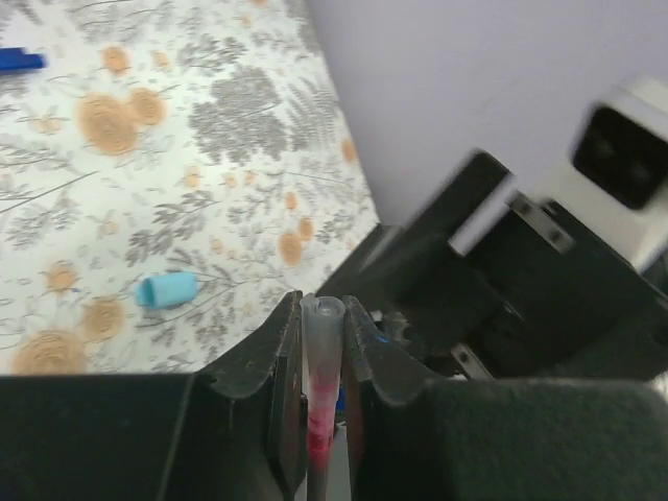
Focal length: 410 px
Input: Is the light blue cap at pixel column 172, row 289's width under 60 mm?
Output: Yes.
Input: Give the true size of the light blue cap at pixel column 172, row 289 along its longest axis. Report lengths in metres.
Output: 0.044
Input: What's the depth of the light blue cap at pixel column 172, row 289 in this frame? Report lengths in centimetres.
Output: 30.6
